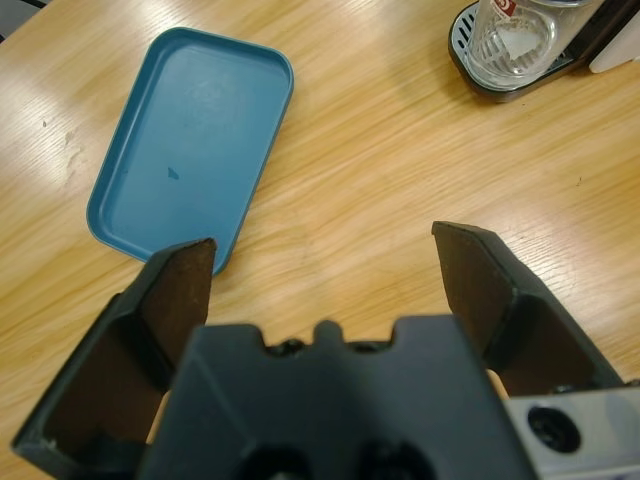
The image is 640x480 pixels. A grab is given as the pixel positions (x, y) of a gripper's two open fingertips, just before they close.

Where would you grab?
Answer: [[120, 89], [151, 122]]

